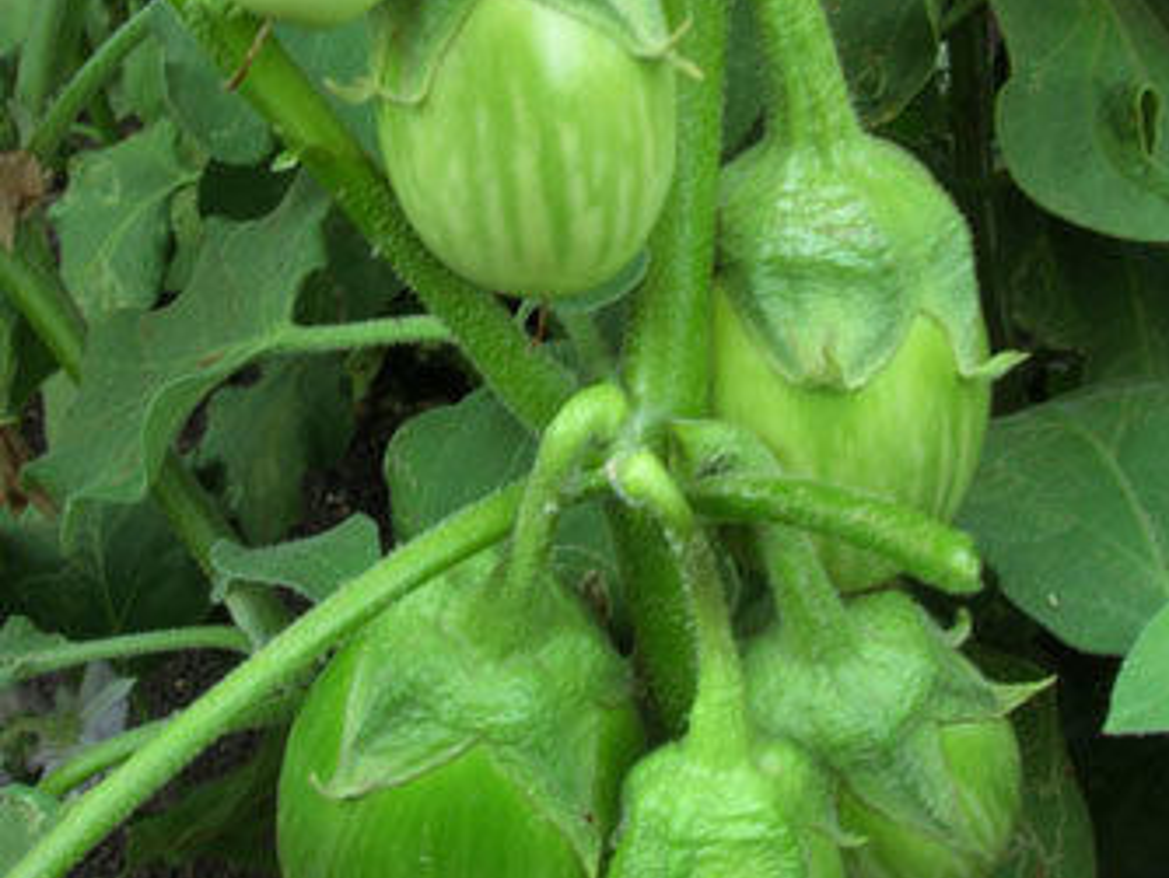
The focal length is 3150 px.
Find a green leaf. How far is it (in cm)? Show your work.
Location: (180, 355)
Edge pixels: (54, 494), (323, 197)
Size in pixels = √((323 - 54)² + (494 - 197)²) = 401 px
Physical size ≈ 8.7 cm
Depth = focal length · physical size / size in pixels = 3150 · 8.7 / 401 = 68.3 cm
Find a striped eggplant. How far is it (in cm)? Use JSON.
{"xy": [533, 75], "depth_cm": 46.6}
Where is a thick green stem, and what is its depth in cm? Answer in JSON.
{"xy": [288, 85], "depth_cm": 52.1}
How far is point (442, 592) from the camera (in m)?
0.54
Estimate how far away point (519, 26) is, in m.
0.47
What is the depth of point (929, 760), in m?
0.54
